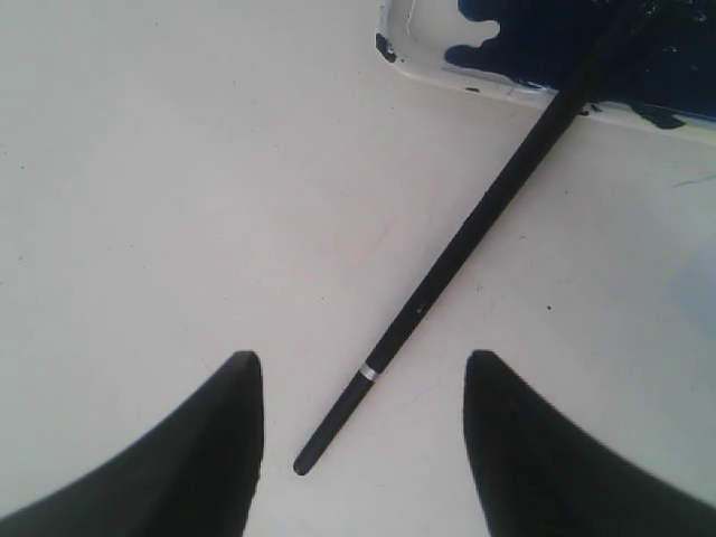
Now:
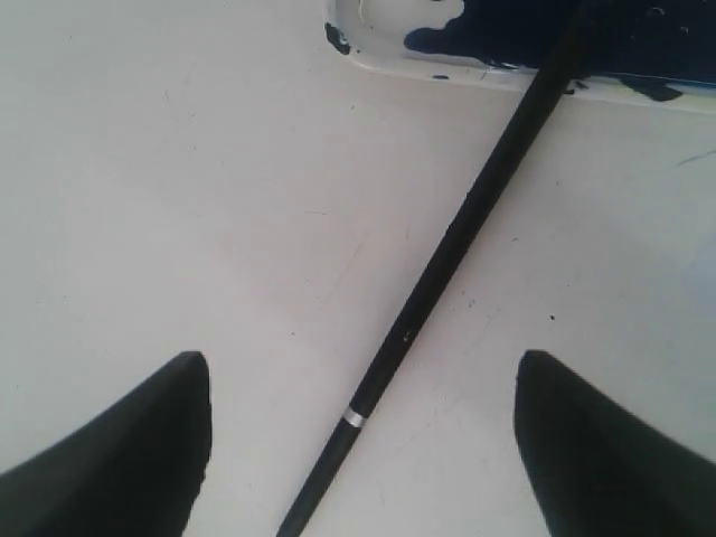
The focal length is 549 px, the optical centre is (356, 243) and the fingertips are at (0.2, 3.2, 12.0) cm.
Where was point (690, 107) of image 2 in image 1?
[690, 137]
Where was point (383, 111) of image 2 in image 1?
[418, 114]
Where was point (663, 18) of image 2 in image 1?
[674, 55]
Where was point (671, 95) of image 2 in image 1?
[674, 124]
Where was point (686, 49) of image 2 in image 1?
[691, 85]
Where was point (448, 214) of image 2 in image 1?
[467, 208]
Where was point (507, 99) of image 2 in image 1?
[529, 114]
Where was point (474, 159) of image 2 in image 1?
[495, 163]
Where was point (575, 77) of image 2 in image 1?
[591, 101]
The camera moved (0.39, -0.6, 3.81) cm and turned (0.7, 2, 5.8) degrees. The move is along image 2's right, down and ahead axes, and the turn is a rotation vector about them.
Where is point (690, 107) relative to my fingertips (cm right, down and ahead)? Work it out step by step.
In image 1: (690, 137)
Lens distortion: small
Without the rotation = (690, 137) rotated by (-0.7, -2, -5.8) degrees = (652, 114)
Shift in x = 652 - 690 = -38 px
Pixels from centre = 652 - 356 = 296 px
Depth = (focal length * move right - pixels from centre * move ahead) / shift = (549 * 0.39 - 296 * 3.81) / (-38) = (214.11 - 1127.76) / (-38) = -913.65 / (-38) = 24.0 cm
Right of the camera: about 14.4 cm
Down from the camera: about -5.9 cm
Offset = (right, down, depth) - fingertips = (14.4, -5.9, 24.0) - (0.2, 3.2, 12.0) = (14.2, -9.1, 12.0) cm
Would closing now pinch that exact spot? no
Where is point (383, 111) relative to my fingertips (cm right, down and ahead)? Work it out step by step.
In image 1: (418, 114)
Lens distortion: small
Without the rotation = (418, 114) rotated by (-0.7, -2, -5.8) degrees = (386, 117)
Shift in y = 117 - 111 = 6 px, too small to triangulate
Depth: about 25.0 cm
Right of the camera = (x - centre x) * depth / focal length = (383 - 356) * 25.0 / 549 = 1.2 cm
Down from the camera = (y - centre y) * depth / focal length = (111 - 243) * 25.0 / 549 = -6.0 cm
Offset = (right, down, depth) - fingertips = (1.2, -6.0, 25.0) - (0.2, 3.2, 12.0) = (1.0, -9.2, 13.0) cm
Would closing now pinch that exact spot? no
